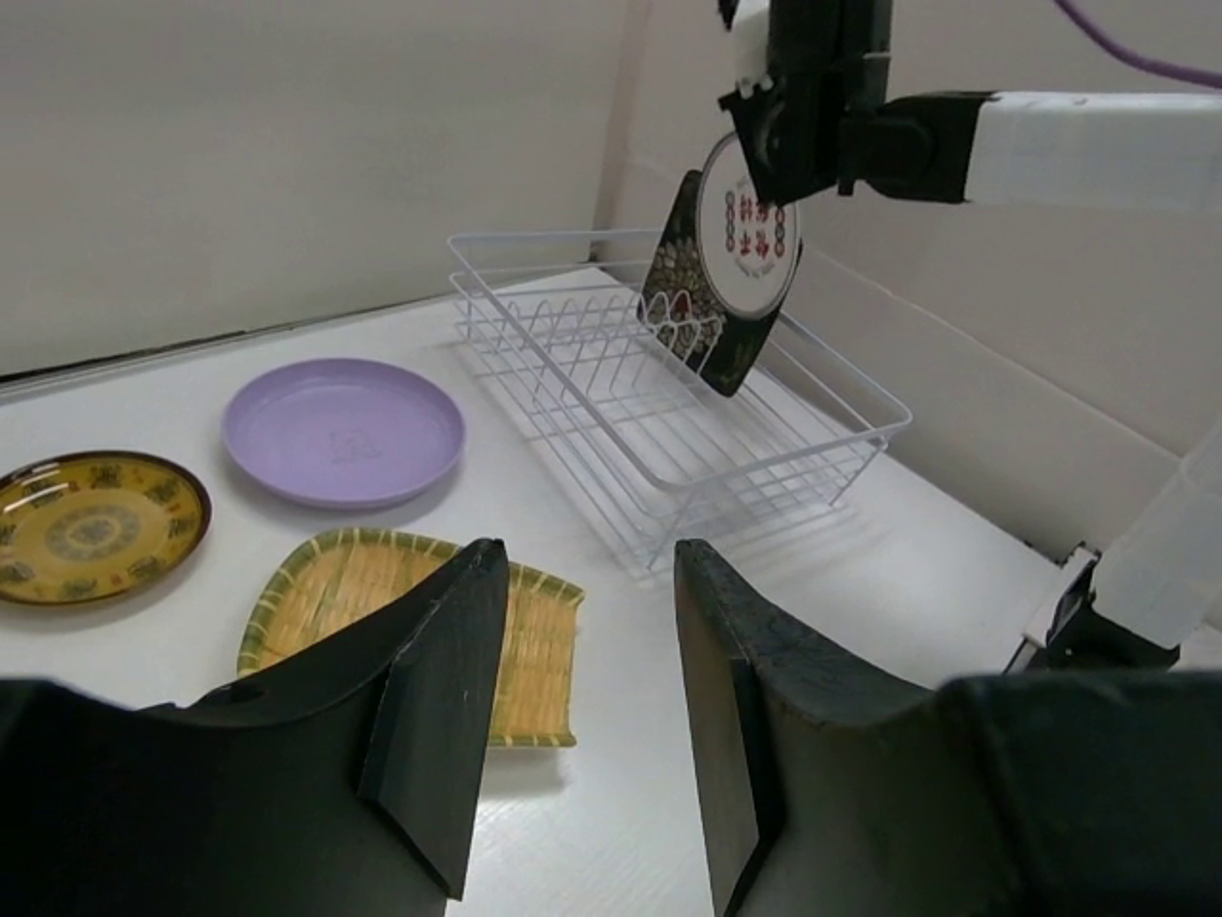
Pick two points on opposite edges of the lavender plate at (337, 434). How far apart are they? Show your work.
True size ≈ 19.4 cm
Edge pixels: (224, 434), (464, 434)
Size in pixels = 464 − 224 = 240 px
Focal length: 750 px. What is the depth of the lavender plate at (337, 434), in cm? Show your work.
Distance from the camera = focal length × true size / size in pixels = 750 × 19.4 / 240 = 60.6 cm
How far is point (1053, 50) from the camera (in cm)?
65.8
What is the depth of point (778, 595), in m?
0.635
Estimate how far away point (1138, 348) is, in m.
0.699
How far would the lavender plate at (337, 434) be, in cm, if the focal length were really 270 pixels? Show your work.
Distance from the camera = focal length × true size / size in pixels = 270 × 19.4 / 240 = 21.8 cm
